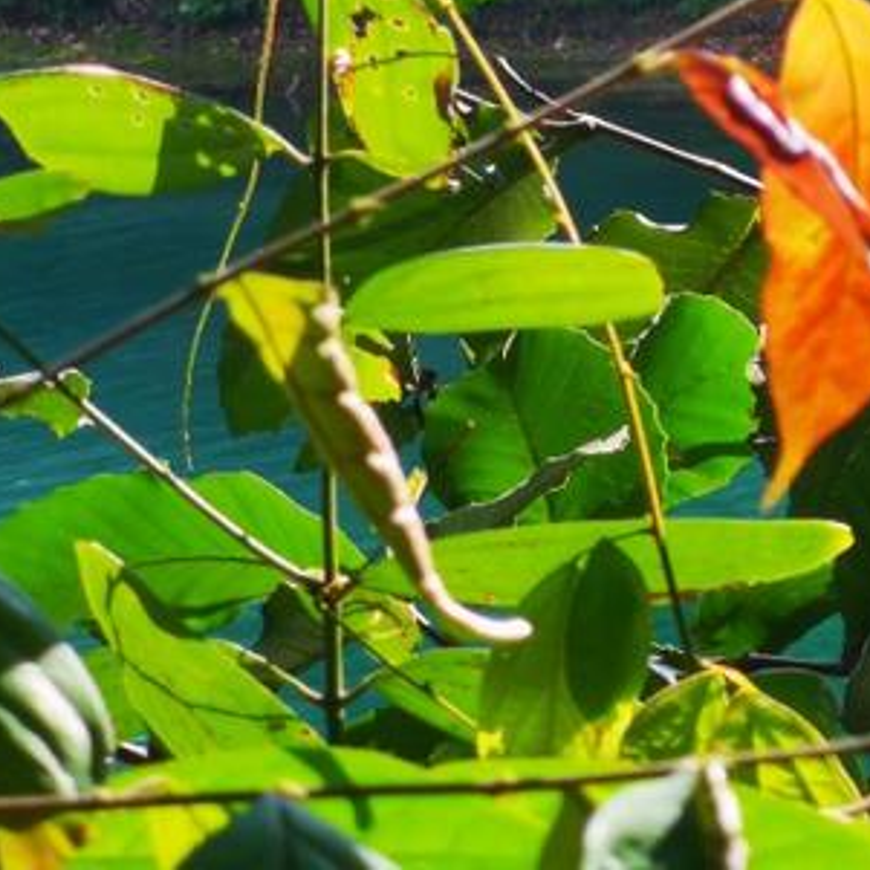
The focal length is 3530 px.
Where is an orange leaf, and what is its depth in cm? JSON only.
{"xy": [813, 255], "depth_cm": 88.1}
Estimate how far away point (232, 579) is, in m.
1.185
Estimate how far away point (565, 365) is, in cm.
137.5
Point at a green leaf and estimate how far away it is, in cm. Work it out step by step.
Location: (631, 536)
Endpoints: (365, 576), (851, 541)
Size in pixels = √((851 − 365)² + (576 − 541)²) = 487 px
Real size ≈ 14.6 cm
Depth = focal length × real size ÷ size in pixels = 3530 × 14.6 ÷ 487 = 105.8 cm
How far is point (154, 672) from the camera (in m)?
1.048
